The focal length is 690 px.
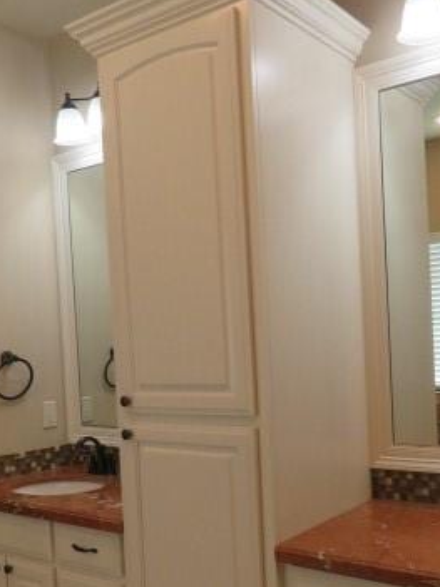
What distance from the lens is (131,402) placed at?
6.63 ft

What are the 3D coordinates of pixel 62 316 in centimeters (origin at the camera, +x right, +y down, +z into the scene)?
(-69, 11, 313)

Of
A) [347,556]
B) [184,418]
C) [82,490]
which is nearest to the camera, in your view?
[347,556]

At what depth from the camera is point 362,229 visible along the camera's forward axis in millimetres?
2163

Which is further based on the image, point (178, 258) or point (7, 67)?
point (7, 67)

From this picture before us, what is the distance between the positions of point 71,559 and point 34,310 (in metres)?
1.18

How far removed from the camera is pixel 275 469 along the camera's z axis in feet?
5.62

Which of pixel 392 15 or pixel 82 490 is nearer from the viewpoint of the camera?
pixel 392 15

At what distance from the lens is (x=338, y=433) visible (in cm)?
197

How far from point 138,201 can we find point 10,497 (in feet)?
4.09

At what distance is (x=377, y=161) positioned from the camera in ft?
7.12

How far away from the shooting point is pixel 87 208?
311 centimetres

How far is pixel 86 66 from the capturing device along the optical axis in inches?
122

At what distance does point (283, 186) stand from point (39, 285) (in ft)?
5.21

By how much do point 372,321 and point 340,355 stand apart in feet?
0.69

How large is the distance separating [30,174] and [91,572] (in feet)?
5.70

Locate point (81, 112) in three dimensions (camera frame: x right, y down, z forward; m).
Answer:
(-0.57, -0.75, 3.04)

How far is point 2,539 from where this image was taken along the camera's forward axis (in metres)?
2.50

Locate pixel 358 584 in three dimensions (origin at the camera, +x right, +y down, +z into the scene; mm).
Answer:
(332, 699, 1563)

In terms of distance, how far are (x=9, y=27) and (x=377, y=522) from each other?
2.52 meters

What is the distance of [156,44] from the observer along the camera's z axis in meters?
1.98

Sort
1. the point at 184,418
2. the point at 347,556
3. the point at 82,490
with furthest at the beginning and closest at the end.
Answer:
the point at 82,490
the point at 184,418
the point at 347,556
